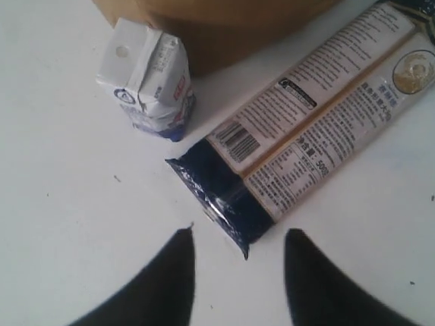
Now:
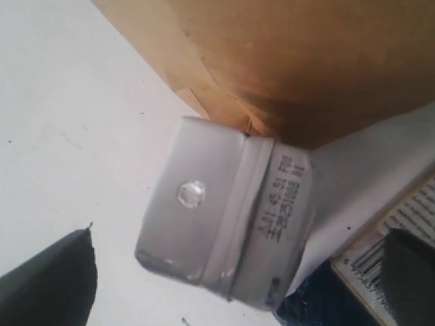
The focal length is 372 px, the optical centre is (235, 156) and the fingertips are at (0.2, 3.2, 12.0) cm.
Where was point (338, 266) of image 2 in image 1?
[209, 137]
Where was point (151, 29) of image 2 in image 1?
out of view
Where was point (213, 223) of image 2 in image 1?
[132, 64]
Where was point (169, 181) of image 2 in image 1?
[112, 46]
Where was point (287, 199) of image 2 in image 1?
[166, 55]
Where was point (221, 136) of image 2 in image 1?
[137, 26]
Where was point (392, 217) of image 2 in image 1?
[240, 112]
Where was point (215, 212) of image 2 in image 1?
[133, 59]
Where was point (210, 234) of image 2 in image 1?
[131, 68]
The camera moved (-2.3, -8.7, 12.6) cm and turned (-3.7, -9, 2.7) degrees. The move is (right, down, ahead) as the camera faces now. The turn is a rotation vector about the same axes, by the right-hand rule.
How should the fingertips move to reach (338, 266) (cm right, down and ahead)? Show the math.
Match in image 1: (209, 137)
Lens distortion: small
With the camera's turn undone = (209, 137) rotated by (3.7, 9, -2.7) degrees = (266, 113)
Disparity in y = 113 - 266 = -153 px
Pixels from centre = 113 - 156 = -43 px
Depth = (focal length × move down - pixels from centre × move ahead) / disparity = (372 × (-8.7) - (-43) × 12.6) / (-153) = (-3236.4 - (-541.8)) / (-153) = -2694.6 / (-153) = 17.6 cm
Right of the camera = (x - centre x) × depth / focal length = (338 - 235) × 17.6 / 372 = 4.9 cm
Down from the camera = (y - centre y) × depth / focal length = (266 - 156) × 17.6 / 372 = 5.2 cm
From the fingertips = (right, down, depth) - fingertips = (4.9, 5.2, 17.6) - (0.2, 3.2, 12.0) = (4.7, 2.0, 5.6) cm
Between the fingers? no
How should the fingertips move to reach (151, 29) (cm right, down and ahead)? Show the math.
Match in image 1: out of view, so can't triangulate
Depth ≈ 10.2 cm
Right of the camera = (x - centre x) × depth / focal length = (151 - 235) × 10.2 / 372 = -2.3 cm
Down from the camera = (y - centre y) × depth / focal length = (29 - 156) × 10.2 / 372 = -3.5 cm
From the fingertips = (right, down, depth) - fingertips = (-2.3, -3.5, 10.2) - (0.2, 3.2, 12.0) = (-2.5, -6.7, -1.8) cm
Between the fingers? no
